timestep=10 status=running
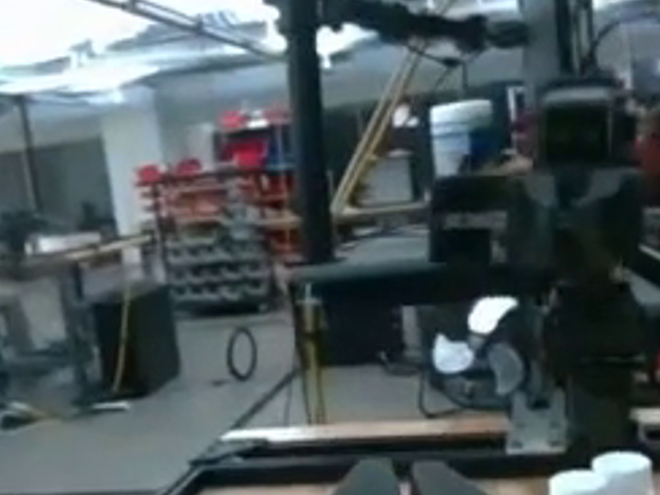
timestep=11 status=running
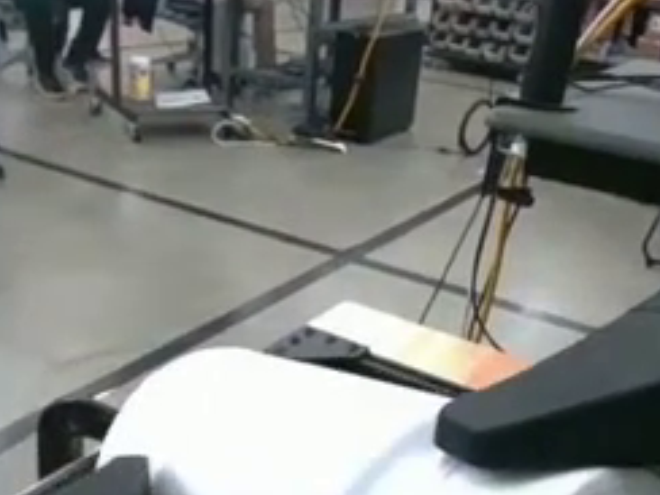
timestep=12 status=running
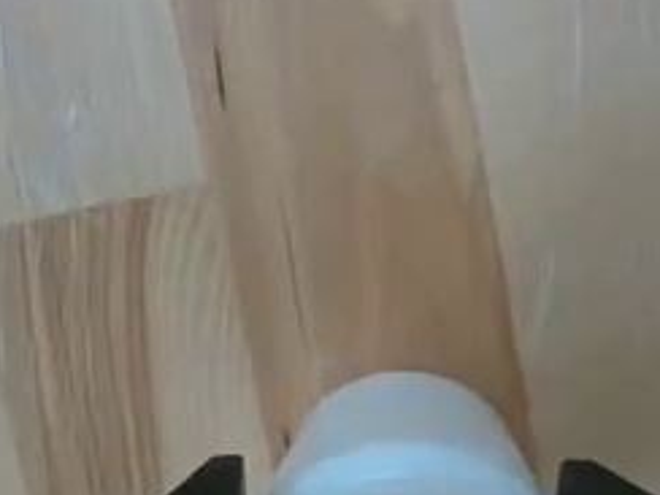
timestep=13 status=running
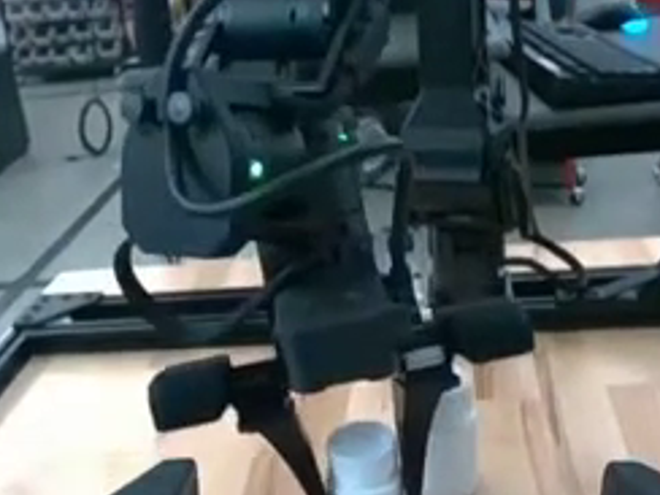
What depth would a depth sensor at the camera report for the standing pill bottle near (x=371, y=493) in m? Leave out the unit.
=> 0.43
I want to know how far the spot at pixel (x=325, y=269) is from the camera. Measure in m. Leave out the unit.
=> 0.40
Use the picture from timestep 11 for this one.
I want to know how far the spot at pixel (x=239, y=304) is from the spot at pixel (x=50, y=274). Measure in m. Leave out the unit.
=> 0.59
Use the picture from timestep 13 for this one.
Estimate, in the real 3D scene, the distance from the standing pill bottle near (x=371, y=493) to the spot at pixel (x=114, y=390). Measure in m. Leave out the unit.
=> 0.28
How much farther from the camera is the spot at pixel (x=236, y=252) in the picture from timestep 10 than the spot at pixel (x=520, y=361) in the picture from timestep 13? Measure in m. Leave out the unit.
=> 4.06
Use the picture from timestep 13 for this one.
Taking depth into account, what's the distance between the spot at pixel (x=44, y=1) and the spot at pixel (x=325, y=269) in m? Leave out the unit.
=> 4.41
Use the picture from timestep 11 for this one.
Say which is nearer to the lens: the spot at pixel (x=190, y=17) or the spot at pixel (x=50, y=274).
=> spot at pixel (x=50, y=274)
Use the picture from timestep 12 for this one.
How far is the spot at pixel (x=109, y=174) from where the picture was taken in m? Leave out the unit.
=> 0.15
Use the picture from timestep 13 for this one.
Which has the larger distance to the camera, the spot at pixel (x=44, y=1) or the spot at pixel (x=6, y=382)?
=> spot at pixel (x=44, y=1)
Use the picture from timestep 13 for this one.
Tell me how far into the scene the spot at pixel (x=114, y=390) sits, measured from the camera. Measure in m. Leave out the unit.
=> 0.64
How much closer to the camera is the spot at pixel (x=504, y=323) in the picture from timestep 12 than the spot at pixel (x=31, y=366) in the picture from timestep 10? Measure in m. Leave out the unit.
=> 4.17
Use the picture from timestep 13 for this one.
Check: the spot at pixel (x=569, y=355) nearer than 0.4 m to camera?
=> No.
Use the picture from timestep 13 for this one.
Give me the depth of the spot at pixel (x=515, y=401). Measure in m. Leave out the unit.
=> 0.58
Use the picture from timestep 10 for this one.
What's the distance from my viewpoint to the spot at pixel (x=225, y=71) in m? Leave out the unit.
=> 4.87
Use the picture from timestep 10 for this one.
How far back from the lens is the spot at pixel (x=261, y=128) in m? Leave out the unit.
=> 4.77
